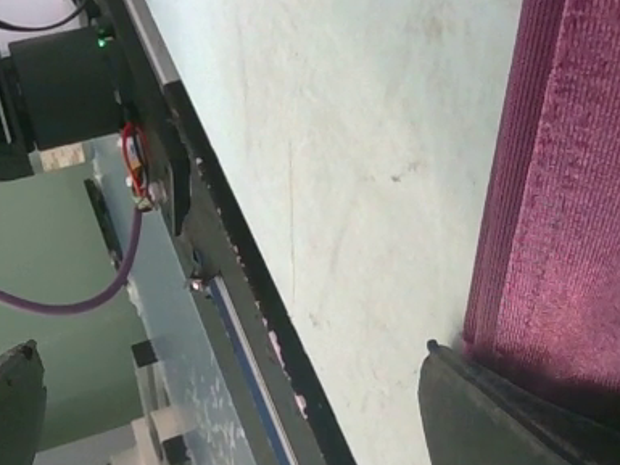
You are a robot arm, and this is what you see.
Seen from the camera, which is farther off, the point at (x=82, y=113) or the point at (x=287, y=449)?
the point at (x=82, y=113)
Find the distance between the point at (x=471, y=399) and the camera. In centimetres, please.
12.0 cm
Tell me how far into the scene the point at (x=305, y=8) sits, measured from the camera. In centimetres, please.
17.5 cm
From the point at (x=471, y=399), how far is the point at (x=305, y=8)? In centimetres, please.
10.4 cm
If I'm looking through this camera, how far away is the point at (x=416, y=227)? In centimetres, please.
15.1 cm
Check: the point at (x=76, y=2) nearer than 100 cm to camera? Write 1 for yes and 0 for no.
1
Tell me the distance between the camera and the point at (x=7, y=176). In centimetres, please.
38.2 cm
